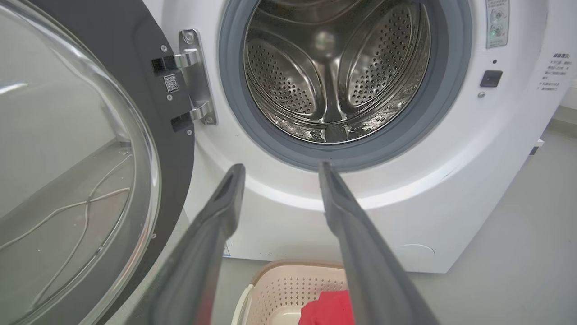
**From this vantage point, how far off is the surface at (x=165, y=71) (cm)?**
27.5 centimetres

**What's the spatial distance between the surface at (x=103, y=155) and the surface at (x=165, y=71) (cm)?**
12.2 centimetres

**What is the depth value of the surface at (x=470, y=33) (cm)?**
26.7 centimetres

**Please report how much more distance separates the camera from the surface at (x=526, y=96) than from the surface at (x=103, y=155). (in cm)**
4.2 centimetres

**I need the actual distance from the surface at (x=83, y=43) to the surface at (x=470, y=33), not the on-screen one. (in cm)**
42.6 centimetres

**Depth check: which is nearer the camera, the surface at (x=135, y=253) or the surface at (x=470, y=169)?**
The surface at (x=135, y=253)

